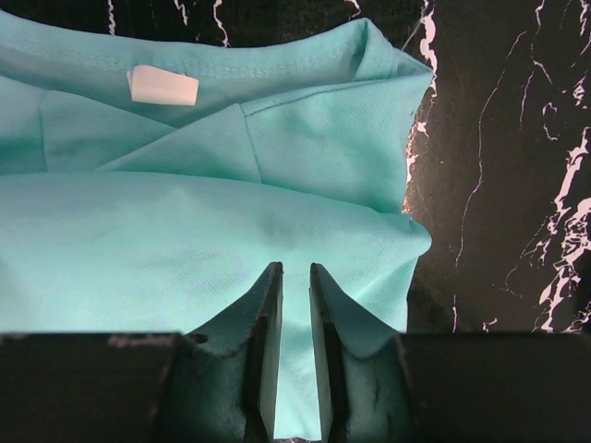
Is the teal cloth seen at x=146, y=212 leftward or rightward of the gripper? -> left
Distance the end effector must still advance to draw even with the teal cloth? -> 19 mm
